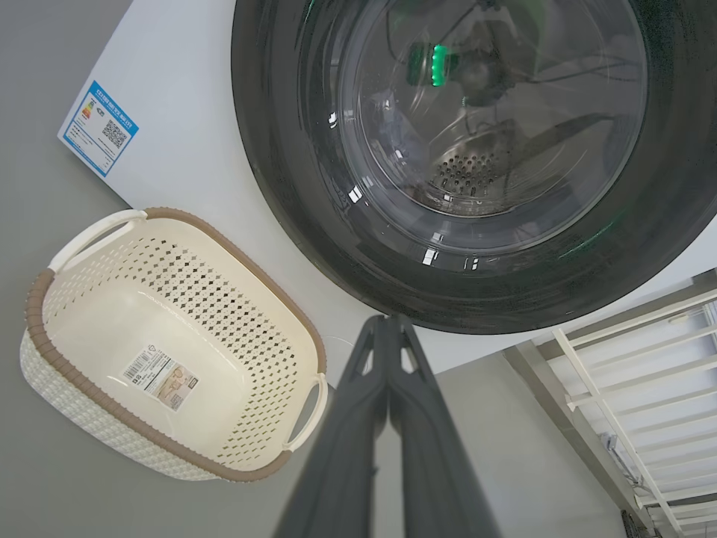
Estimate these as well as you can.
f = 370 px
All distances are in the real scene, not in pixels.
The direct distance between point (x=222, y=395) and point (x=585, y=46) works out to 561 mm.
In camera coordinates, point (x=57, y=69) has a depth of 520 mm.
The distance from point (x=644, y=159) to point (x=594, y=294) is 138 mm.
From the lens, point (x=77, y=125) is about 448 mm away.
Along the camera's viewing axis, point (x=585, y=46) is 287 mm out.
Point (x=77, y=125) lies at a distance from point (x=486, y=279) of about 511 mm.
Of point (x=222, y=395) and point (x=486, y=279), the one sitting further away is point (x=222, y=395).
Seen from the camera, point (x=644, y=159) lies at a depth of 295 mm.
